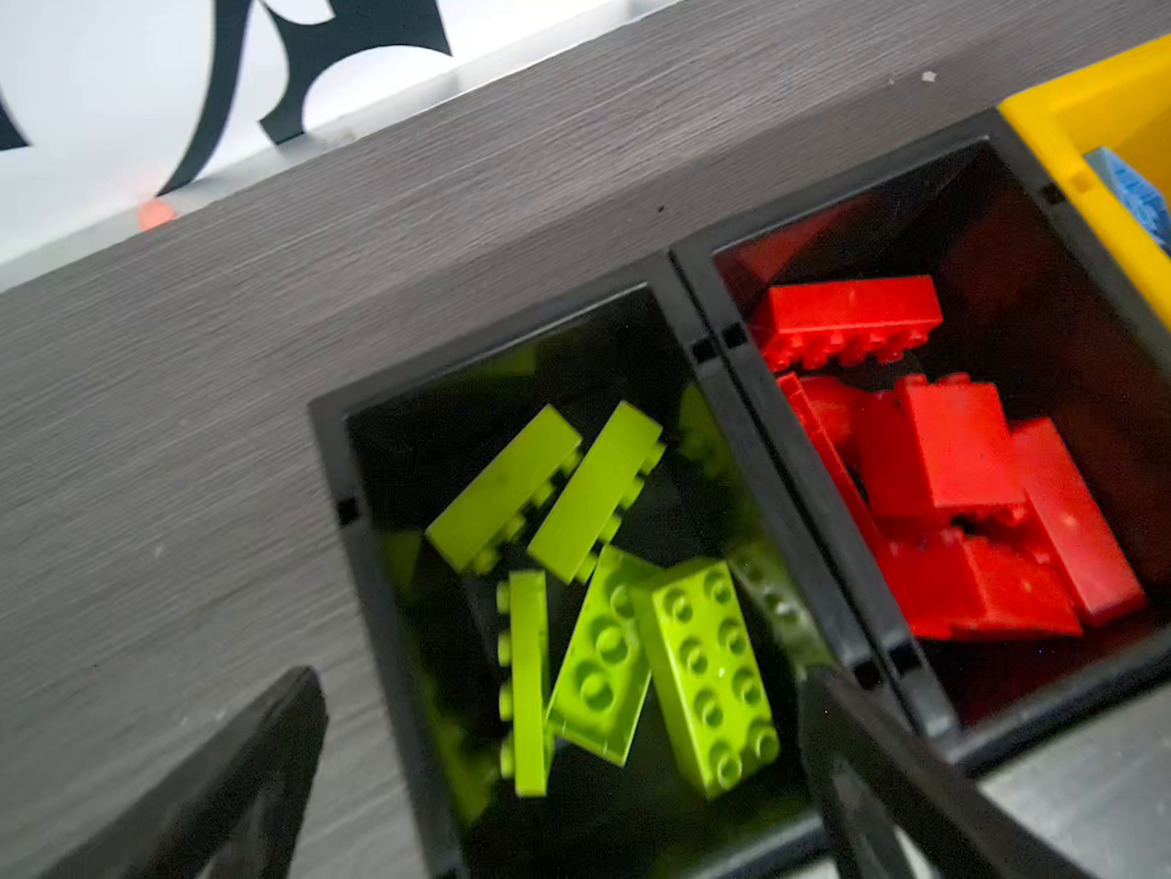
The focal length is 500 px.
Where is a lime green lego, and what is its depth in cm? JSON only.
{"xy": [609, 479], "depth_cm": 18.7}
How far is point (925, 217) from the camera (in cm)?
19.3
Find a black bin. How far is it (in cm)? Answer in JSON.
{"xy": [955, 210], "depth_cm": 18.0}
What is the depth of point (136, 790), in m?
0.200
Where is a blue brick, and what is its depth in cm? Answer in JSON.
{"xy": [1132, 189], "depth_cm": 20.1}
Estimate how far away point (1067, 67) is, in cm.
26.4
